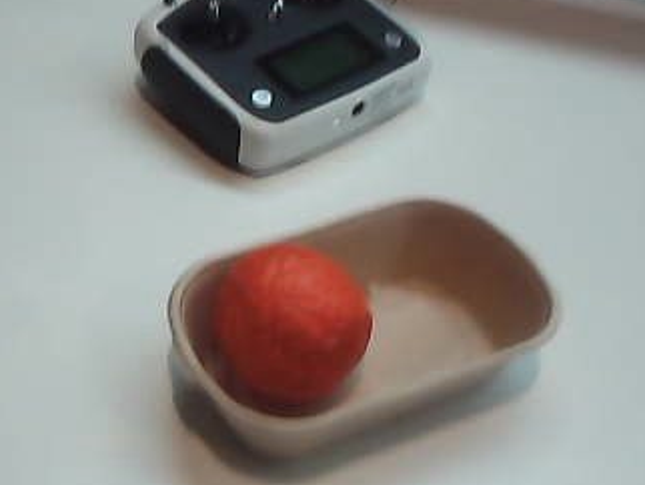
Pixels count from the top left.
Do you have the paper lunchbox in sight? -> yes
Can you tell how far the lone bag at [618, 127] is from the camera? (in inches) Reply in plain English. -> I can't spot any lone bag.
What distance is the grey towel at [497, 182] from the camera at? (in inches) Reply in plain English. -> I can't tell, because I don't see any grey towel.
